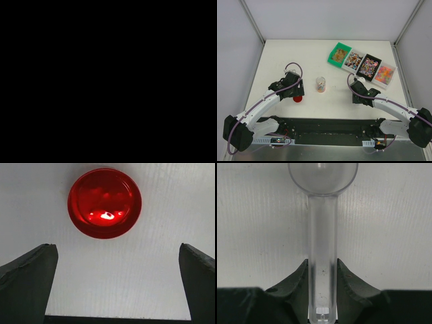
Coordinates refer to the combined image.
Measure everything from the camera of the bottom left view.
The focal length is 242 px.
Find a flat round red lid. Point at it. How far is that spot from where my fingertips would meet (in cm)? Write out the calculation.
Where the fingertips would meet: pixel (116, 249), depth ≈ 14.9 cm
Flat round red lid: pixel (104, 202), depth ≈ 22.1 cm
Ahead = object depth − fingertip depth = 22.1 − 14.9 = 7.2 cm
Right of the fingertips ≈ -1.1 cm
Down from the fingertips ≈ -3.4 cm
Total distance = √(ahead² + right² + down²) = √(7.2² + (-1.1)² + (-3.4)²) = 8.0 cm
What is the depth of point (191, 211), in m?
0.240
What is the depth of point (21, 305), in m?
0.098
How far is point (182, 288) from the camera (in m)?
0.270
